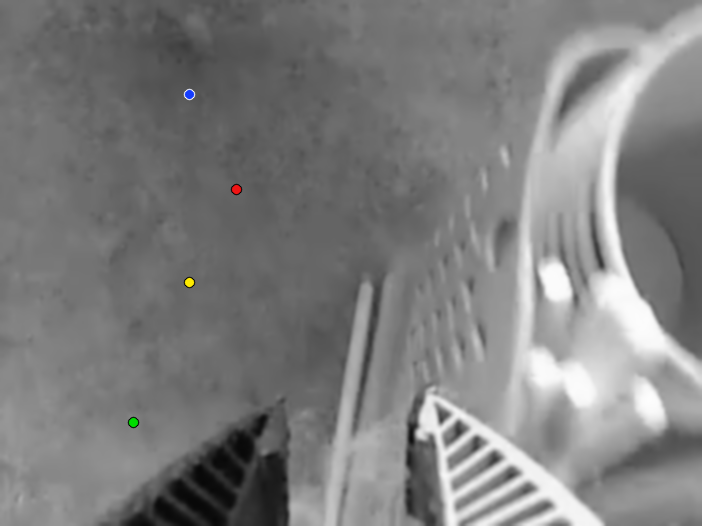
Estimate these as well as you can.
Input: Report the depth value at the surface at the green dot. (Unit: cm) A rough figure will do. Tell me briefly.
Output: That's 29 centimetres.
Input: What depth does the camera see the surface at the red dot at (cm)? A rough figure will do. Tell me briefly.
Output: Roughly 31 centimetres.
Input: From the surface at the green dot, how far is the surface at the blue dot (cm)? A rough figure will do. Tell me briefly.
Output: roughly 12 centimetres
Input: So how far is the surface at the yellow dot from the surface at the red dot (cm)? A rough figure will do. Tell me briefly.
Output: The distance is about 4 centimetres.
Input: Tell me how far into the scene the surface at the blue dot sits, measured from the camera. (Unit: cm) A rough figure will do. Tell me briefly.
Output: Maybe 32 centimetres.
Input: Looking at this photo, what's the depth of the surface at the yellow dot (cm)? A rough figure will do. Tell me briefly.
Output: I'd say 30 centimetres.
